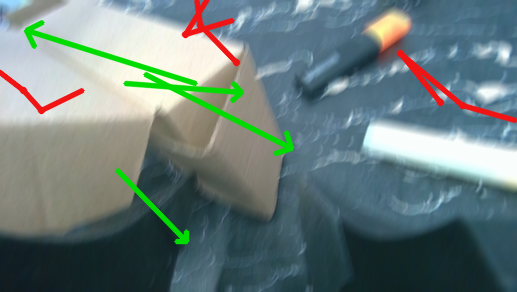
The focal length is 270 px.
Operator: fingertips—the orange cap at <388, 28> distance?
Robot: about 17.9 cm
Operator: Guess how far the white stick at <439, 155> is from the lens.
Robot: about 16.0 cm
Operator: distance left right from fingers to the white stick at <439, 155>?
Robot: 11.9 cm right
